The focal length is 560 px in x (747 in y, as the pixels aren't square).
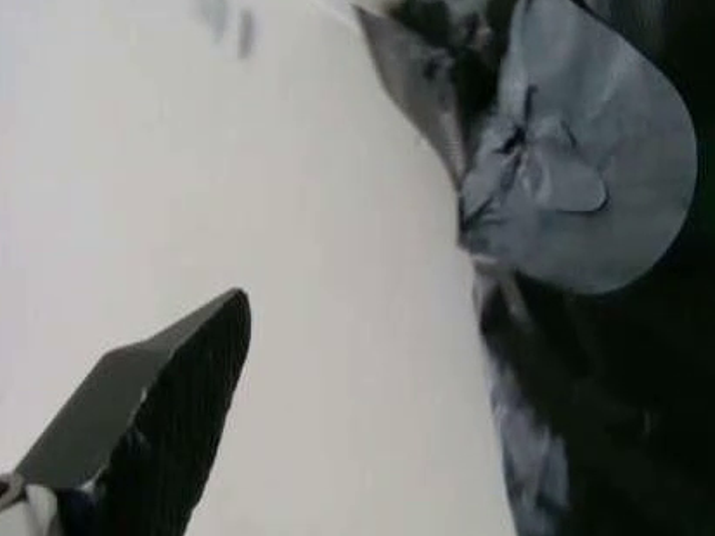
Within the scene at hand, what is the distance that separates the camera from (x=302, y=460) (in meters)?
0.339

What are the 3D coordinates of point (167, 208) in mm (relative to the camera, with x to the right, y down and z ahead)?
(-95, -22, 300)

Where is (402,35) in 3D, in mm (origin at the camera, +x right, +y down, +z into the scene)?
(14, -52, 170)

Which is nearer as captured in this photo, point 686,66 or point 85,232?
point 686,66

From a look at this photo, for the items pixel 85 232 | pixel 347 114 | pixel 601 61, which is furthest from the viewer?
pixel 85 232

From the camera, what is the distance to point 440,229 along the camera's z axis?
23.2 cm

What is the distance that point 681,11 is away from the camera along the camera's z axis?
5.02 inches

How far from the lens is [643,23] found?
0.424 feet

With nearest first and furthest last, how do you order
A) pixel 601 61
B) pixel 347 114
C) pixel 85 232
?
1. pixel 601 61
2. pixel 347 114
3. pixel 85 232

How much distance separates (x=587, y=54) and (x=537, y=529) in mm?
149

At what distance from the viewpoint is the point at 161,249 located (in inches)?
12.41

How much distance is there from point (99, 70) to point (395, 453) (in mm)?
202

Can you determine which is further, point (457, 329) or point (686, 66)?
point (457, 329)

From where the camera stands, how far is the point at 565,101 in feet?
0.448

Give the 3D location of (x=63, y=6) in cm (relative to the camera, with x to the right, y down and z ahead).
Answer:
(-13.2, -8.9, 27.5)

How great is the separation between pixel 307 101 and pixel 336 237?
0.048 meters

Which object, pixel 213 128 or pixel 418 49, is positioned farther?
pixel 213 128

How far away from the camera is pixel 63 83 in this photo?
11.63 inches

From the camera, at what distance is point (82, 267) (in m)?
0.351

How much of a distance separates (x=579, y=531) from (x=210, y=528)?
293mm

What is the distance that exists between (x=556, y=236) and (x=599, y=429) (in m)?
0.068

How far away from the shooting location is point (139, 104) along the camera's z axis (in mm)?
279
